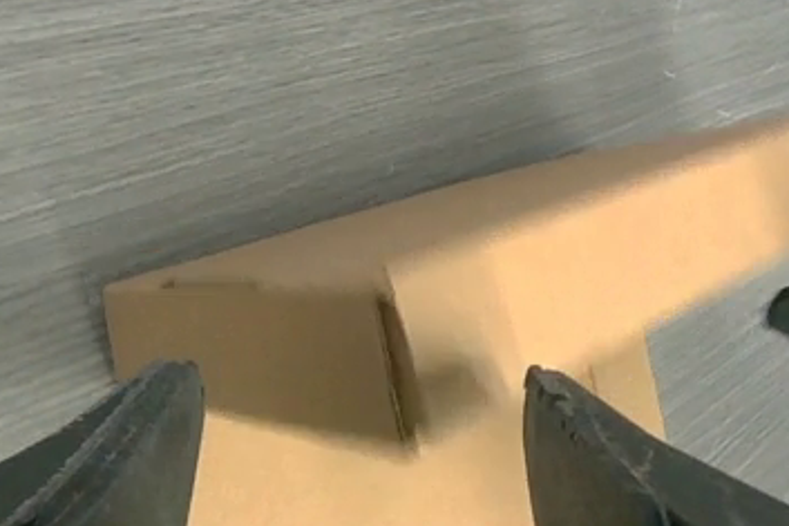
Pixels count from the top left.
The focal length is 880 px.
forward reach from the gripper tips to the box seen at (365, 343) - 0.6 centimetres
